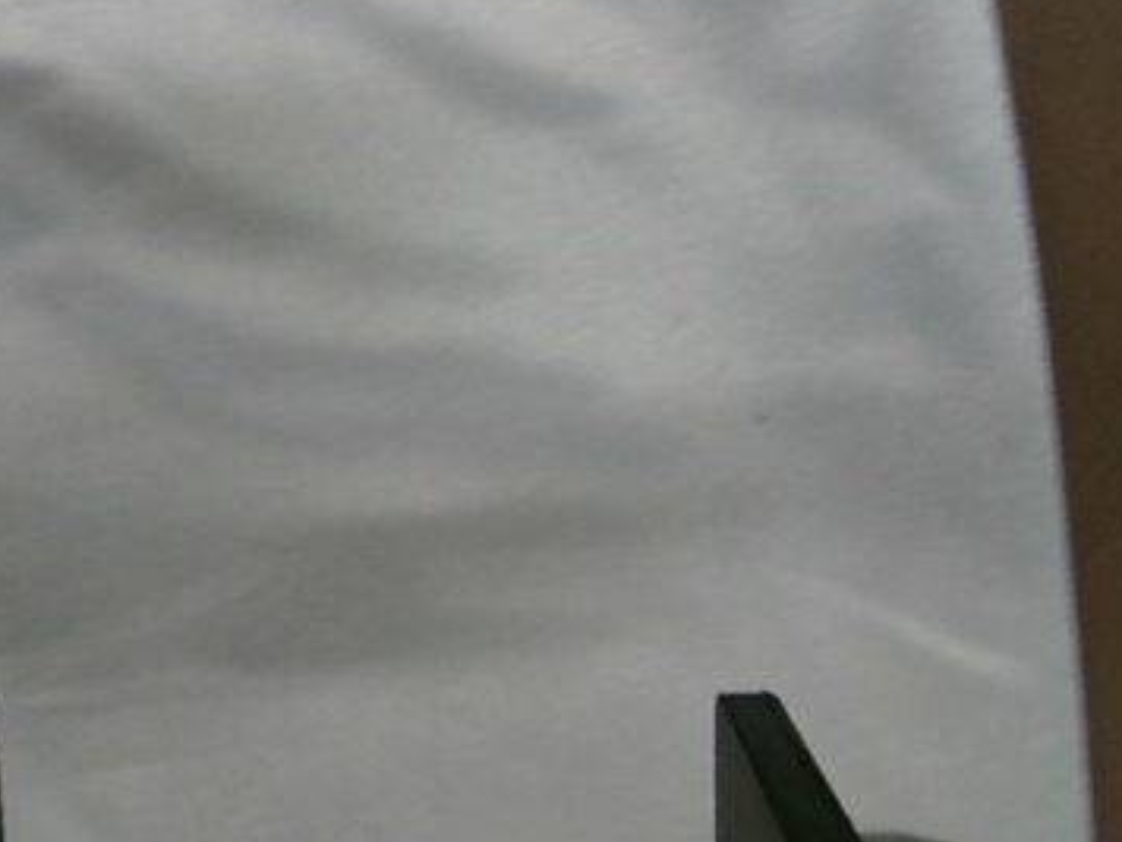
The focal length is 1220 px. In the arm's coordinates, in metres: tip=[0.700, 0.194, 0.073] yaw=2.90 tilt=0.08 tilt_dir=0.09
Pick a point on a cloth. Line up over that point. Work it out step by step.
Cloth: pixel (348, 357)
Going straight down, the gripper lands at: (412, 524)
Error right in the image ≈ -0.011 m
Error up in the image ≈ 0.033 m
Image right, in the arm's axes = (cos(yaw), sin(yaw)) = (cos(2.90), sin(2.90)) = (-0.971, 0.239)
Image up, in the arm's axes = (-sin(yaw), cos(yaw)) = (-0.239, -0.971)
Move = error right × image right + error up × image up = -0.011 × (-0.971, 0.239) + 0.033 × (-0.239, -0.971) = (0.003, -0.035) m
Goal = tip + move = (0.700, 0.194) + (0.003, -0.035) = (0.703, 0.159) m
Length of the move = √(0.003² + (-0.035)²) = 0.035 m
Lined up already (within 0.02 m)? 0.035 ≥ 0.02, so no
